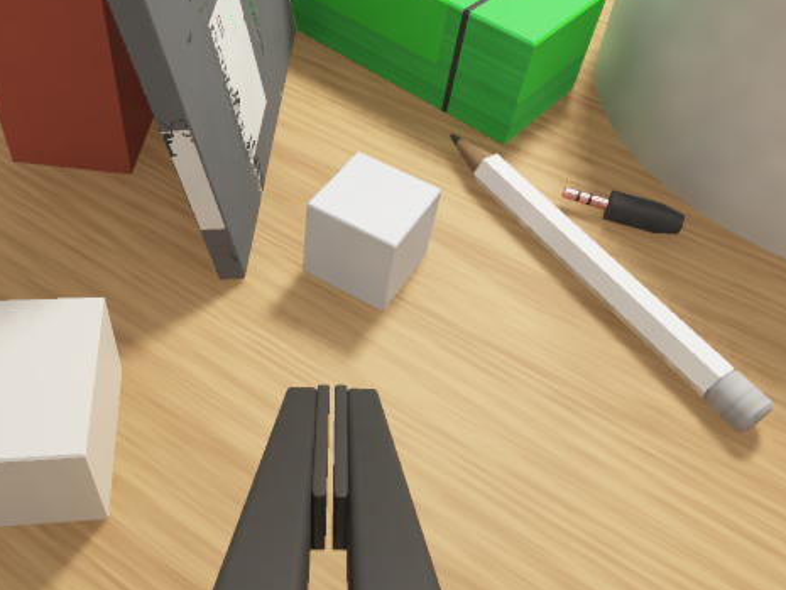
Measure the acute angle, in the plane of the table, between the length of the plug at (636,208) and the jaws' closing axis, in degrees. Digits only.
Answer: 18
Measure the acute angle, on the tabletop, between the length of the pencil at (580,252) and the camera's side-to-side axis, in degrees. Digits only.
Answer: 55
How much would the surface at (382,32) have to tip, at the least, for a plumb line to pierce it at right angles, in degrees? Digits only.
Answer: 90
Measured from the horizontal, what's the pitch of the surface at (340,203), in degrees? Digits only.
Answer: 0
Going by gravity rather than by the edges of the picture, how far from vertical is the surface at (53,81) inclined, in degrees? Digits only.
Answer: 0
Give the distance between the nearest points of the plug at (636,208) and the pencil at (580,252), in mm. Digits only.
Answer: 9
